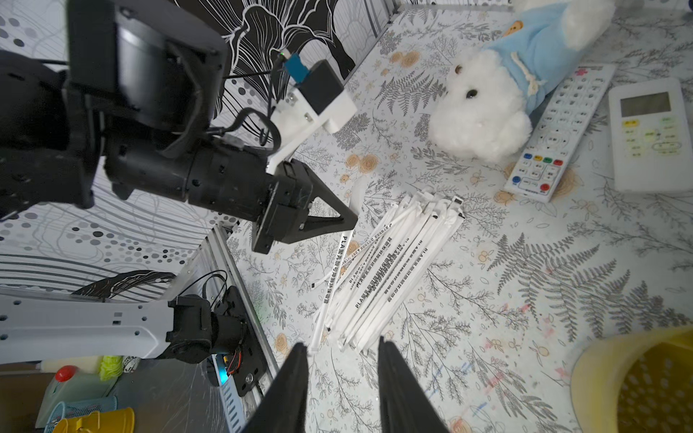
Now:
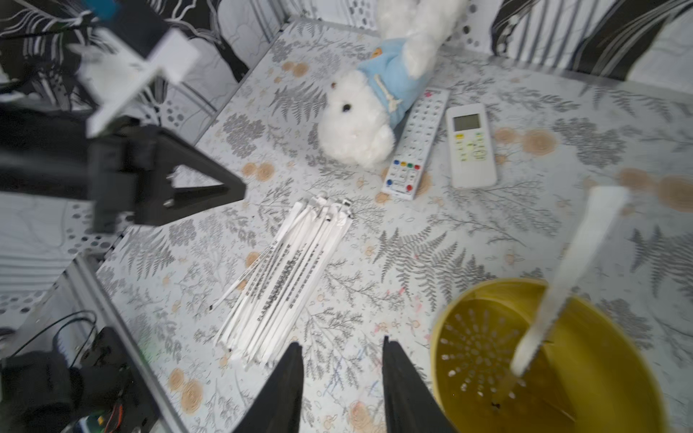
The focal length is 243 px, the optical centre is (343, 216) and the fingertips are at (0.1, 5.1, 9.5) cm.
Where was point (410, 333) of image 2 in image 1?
[535, 361]
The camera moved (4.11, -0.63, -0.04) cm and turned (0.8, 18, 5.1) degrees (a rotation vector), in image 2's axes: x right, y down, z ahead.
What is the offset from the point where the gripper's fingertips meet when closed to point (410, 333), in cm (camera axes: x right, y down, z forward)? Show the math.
In image 1: (535, 361)
Lens distortion: small
Without the rotation = (535, 361) rotated by (-0.8, -18, -5.1) degrees = (443, 329)
Parallax in x = 443 - 410 = 33 px
Pixels from centre = 443 - 343 = 100 px
Depth = (focal length * move right - pixels from centre * move ahead) / parallax = (243 * 4.11 - 100 * (-0.04)) / 33 = (998.73 - (-4)) / 33 = 1002.73 / 33 = 30.4 cm
Right of the camera ~ 8.5 cm
Down from the camera ~ 13.6 cm
From the fingertips = (right, down, depth) - fingertips = (8.5, 13.6, 30.4) - (0.1, 5.1, 9.5) = (8.4, 8.5, 20.9) cm
Would closing now pinch that exact spot? no
